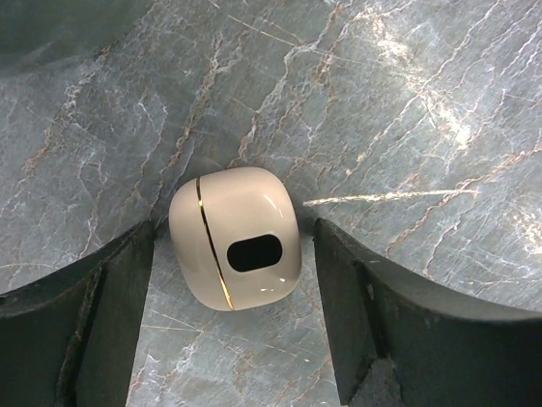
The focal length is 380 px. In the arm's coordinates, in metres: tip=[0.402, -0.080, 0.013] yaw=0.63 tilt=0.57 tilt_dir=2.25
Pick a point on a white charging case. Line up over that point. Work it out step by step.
White charging case: at (231, 218)
Where the gripper would land: (234, 228)
Error right in the picture ~ 0.000 m
Error up in the picture ~ 0.014 m
Picture right, in the arm's axes = (cos(yaw), sin(yaw)) = (cos(0.63), sin(0.63)) = (0.808, 0.589)
Picture up, in the arm's axes = (-sin(yaw), cos(yaw)) = (-0.589, 0.808)
Move = error right * picture right + error up * picture up = 0.000 * (0.808, 0.589) + 0.014 * (-0.589, 0.808) = (-0.008, 0.011) m
Target = tip + move = (0.402, -0.080) + (-0.008, 0.011) = (0.394, -0.069) m
Distance to move = sqrt((-0.008)**2 + 0.011**2) = 0.014 m
Lined up already (within 0.02 m)? 0.014 < 0.02, so yes
